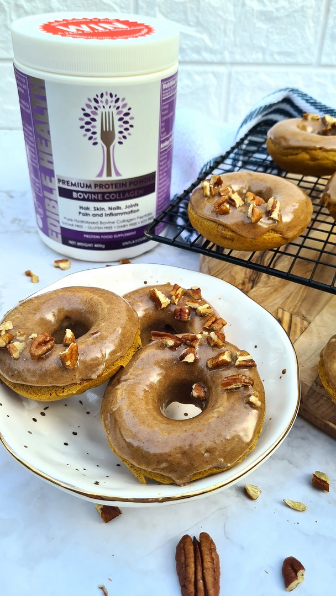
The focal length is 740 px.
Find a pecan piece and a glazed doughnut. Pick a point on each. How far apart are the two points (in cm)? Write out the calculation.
Pecan piece: pixel (292, 573), depth: about 35.9 cm
Glazed doughnut: pixel (189, 435), depth: about 36.0 cm
Offset across the image: about 8.3 cm
Depth offset = 36.0 - 35.9 = 0.1 cm
Distance = sqrt(offset across the image^2 + depth offset^2) = sqrt(8.3^2 + 0.1^2) = 8.3 cm
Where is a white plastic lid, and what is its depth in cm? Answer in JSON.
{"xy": [95, 43], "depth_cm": 43.1}
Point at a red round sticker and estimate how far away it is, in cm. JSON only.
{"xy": [97, 28], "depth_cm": 46.3}
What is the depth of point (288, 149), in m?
0.547
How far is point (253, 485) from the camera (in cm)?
39.5
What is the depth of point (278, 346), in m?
0.415
